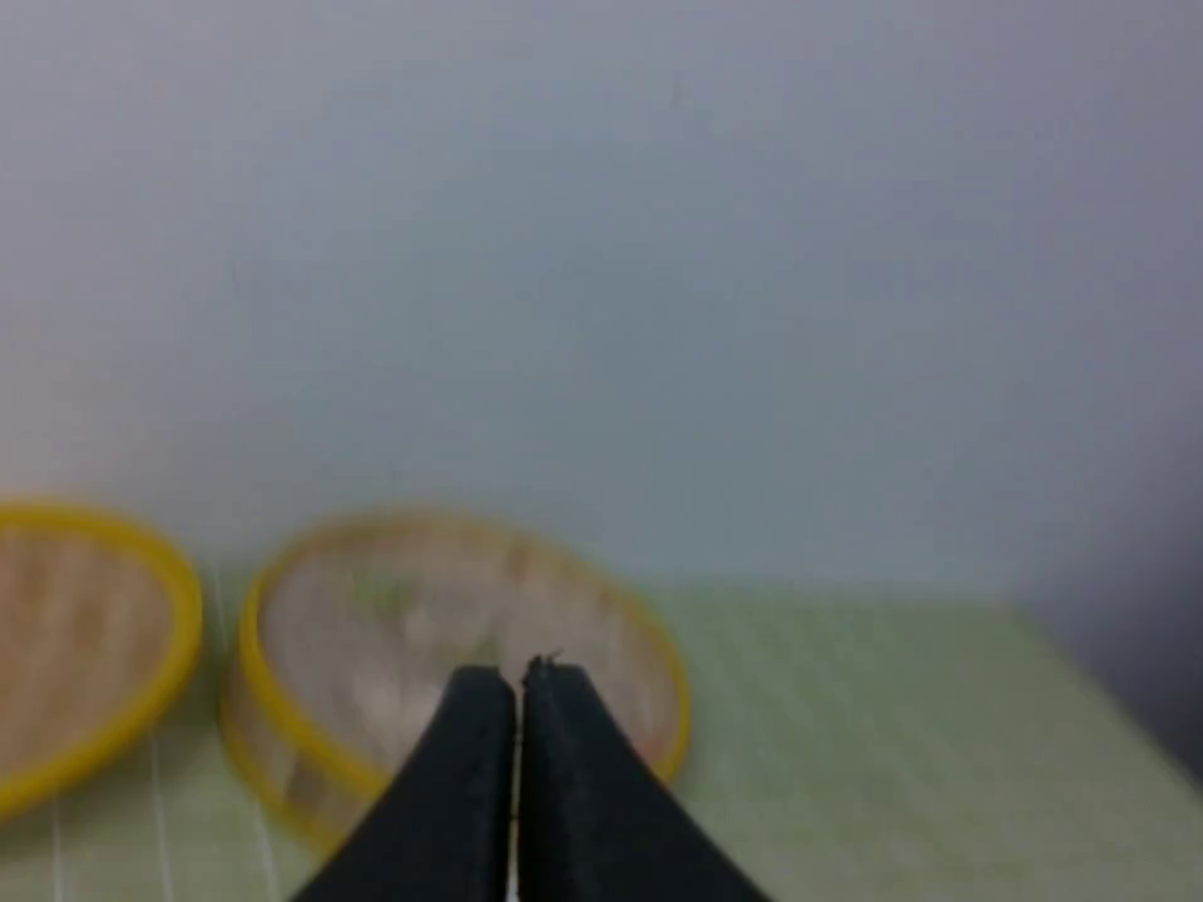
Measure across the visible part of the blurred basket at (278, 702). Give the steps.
Physical size: about 26.4 cm
Edge pixels: (221, 707), (659, 620)
Size in the image = sqrt((659 - 221)^2 + (707 - 620)^2) = 447 px
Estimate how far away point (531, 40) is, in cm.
58.3
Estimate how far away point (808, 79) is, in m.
0.635
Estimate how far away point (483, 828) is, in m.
0.084
